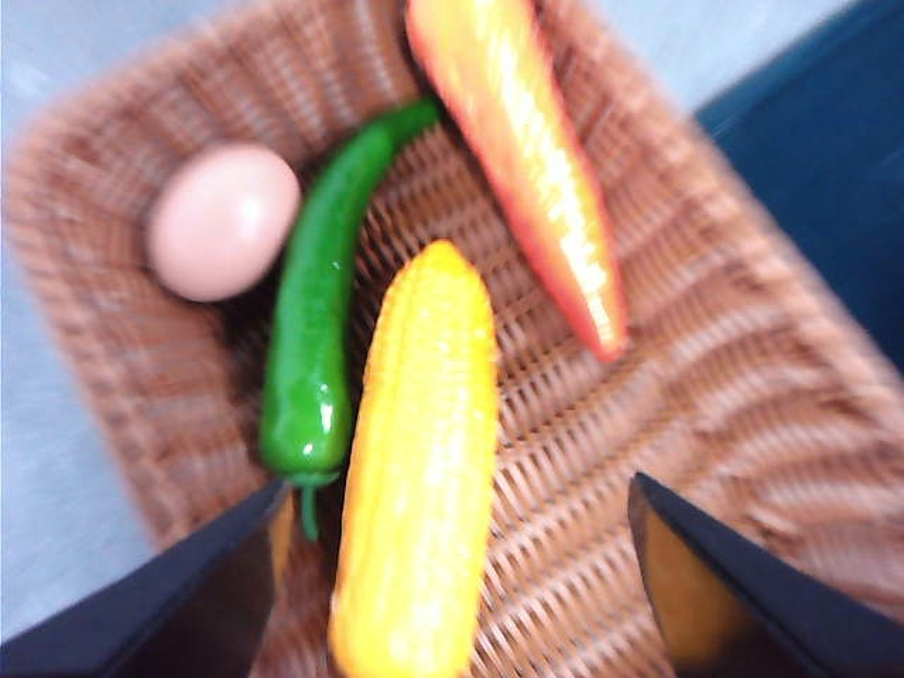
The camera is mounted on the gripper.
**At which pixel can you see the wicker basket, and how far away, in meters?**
(706, 367), 0.217 m

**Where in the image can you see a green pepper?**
(318, 325)

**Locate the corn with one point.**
(417, 480)

